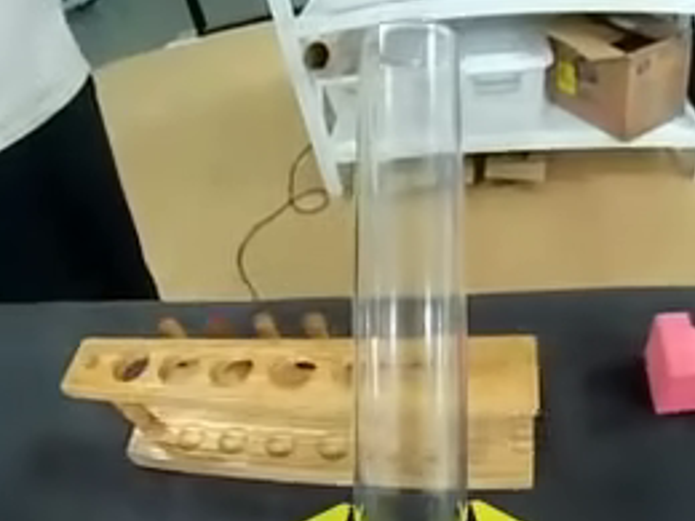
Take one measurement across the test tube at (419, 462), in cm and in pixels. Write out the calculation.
Physical size: about 2.1 cm
Endpoints: (356, 464), (462, 462)
Size in pixels = sqrt((462 - 356)^2 + (464 - 462)^2) = 106 px
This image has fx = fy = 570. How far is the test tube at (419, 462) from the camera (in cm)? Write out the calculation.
Distance = focal length * physical size / size in pixels = 570 * 2.1 / 106 = 11.3 cm
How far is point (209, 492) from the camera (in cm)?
29.4
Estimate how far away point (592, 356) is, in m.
0.324
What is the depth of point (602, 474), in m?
0.275
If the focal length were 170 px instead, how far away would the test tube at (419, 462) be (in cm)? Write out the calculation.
Distance = focal length * physical size / size in pixels = 170 * 2.1 / 106 = 3.4 cm
